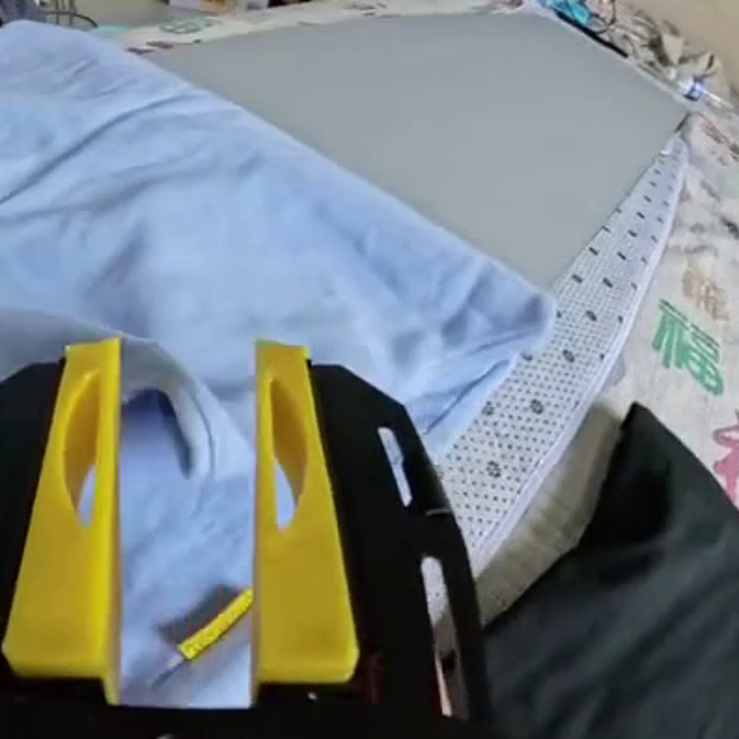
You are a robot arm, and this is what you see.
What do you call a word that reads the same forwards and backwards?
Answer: A palindrome
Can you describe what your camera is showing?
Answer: My yellow and black gripper is over a light blue cloth, with a flat grey panel, a dotted white mat, a patterned cover and some dark fabric around it.
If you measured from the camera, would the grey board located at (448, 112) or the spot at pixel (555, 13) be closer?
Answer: the grey board located at (448, 112)
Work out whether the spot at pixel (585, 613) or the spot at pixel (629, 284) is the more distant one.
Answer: the spot at pixel (629, 284)
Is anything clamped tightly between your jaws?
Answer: No, they are apart
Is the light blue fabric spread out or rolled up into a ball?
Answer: Spread out, with some wrinkles
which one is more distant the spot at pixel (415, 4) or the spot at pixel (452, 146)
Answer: the spot at pixel (415, 4)
